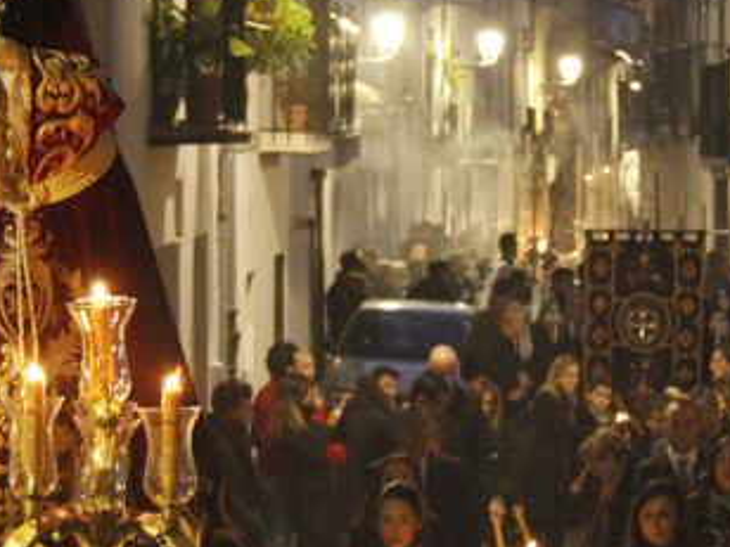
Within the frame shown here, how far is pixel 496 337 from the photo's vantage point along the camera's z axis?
3267cm

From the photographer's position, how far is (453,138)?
75.7 m

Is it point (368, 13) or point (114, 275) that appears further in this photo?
point (368, 13)

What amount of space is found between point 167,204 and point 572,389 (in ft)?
11.8

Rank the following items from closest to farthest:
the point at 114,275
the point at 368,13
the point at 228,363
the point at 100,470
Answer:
the point at 100,470 < the point at 114,275 < the point at 228,363 < the point at 368,13

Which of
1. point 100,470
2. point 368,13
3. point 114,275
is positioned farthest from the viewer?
point 368,13

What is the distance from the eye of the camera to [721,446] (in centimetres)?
1672

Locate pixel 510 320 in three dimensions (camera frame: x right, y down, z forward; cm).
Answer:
(104, 34, 3215)

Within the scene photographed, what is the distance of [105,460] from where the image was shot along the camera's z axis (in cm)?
888

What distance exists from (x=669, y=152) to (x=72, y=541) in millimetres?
60891

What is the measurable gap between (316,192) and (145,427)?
3959 cm

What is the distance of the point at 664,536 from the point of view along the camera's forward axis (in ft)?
48.0

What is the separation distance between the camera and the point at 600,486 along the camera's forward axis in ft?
70.2

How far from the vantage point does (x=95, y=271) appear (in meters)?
10.5

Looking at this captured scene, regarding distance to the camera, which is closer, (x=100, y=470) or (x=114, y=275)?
(x=100, y=470)

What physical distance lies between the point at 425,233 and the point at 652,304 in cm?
3841

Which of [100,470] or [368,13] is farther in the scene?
[368,13]

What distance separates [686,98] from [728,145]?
17.7 meters

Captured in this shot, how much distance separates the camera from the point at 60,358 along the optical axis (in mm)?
10448

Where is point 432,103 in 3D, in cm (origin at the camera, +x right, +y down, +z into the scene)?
(108, -272, 7150)

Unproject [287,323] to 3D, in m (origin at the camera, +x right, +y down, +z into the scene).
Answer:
(-0.75, 0.48, 43.49)

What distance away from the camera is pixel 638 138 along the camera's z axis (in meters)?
77.8

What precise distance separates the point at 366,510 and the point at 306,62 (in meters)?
20.7
